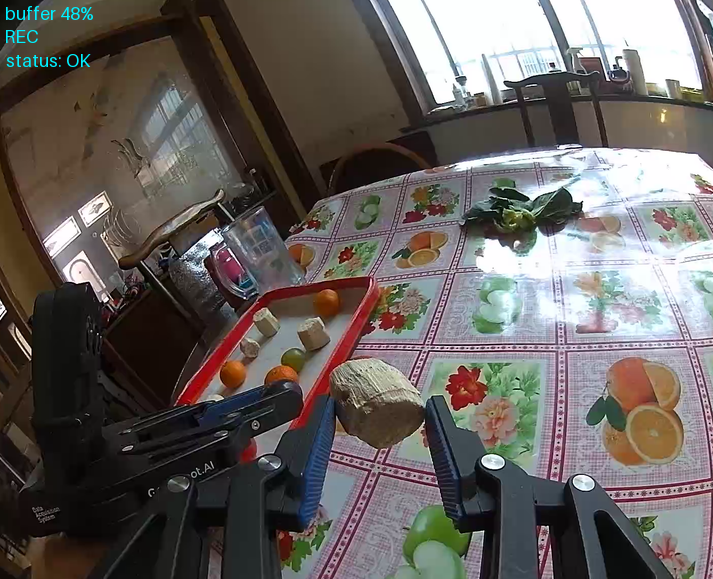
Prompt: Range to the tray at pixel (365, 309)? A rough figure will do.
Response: 13 inches

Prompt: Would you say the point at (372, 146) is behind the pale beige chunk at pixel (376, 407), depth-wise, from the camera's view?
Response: yes

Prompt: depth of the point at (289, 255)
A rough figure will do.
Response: 19 inches

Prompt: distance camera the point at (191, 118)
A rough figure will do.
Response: 55 inches

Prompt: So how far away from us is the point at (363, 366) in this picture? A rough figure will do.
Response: 5 inches

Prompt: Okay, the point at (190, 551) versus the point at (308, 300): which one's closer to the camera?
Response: the point at (190, 551)

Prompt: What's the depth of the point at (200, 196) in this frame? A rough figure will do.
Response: 58 inches

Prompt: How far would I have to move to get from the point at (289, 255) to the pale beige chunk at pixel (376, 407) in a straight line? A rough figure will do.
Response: 16 inches

